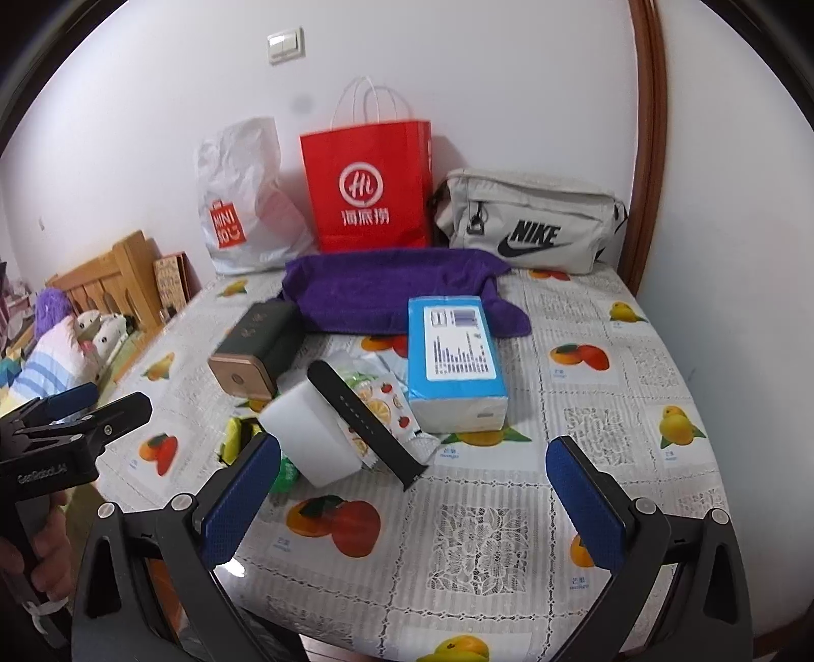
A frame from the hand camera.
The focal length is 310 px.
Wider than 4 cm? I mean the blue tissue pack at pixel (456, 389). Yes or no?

yes

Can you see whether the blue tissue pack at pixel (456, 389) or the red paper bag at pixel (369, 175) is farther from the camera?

Of the pair the blue tissue pack at pixel (456, 389) and the red paper bag at pixel (369, 175), the one farther out is the red paper bag.

